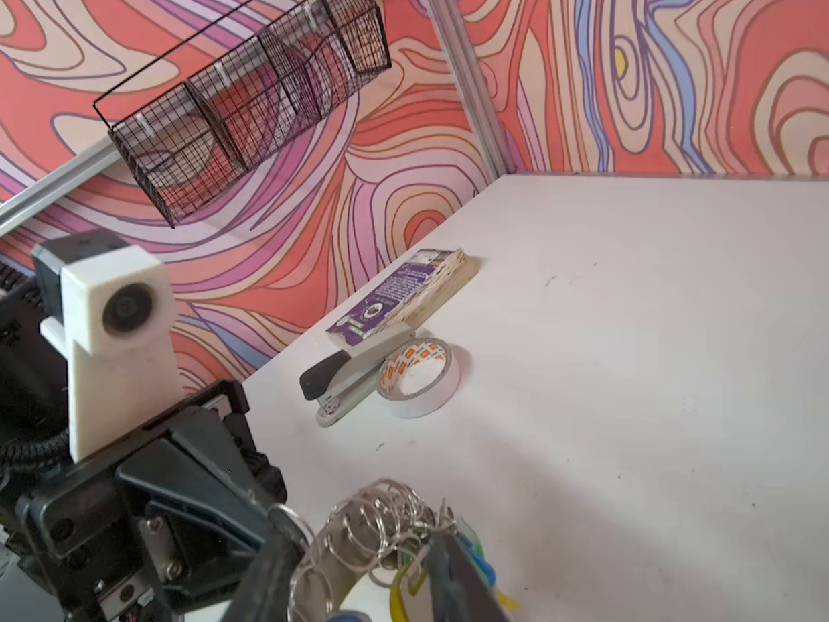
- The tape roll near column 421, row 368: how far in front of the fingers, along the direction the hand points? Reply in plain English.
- Approx. 353 millimetres.
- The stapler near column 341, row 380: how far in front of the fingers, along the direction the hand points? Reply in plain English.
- Approx. 361 millimetres.
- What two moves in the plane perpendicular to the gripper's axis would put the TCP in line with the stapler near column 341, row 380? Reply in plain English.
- The alignment correction needed for the stapler near column 341, row 380 in the end effector's frame is 9 millimetres to the left and 221 millimetres down.
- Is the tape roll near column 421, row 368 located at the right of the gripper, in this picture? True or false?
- true
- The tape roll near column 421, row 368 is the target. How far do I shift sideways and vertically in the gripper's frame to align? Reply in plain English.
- Go 81 millimetres to the right and 201 millimetres down.
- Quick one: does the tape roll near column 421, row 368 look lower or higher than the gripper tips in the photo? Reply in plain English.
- In the photo, the tape roll near column 421, row 368 appears higher than the gripper tips.
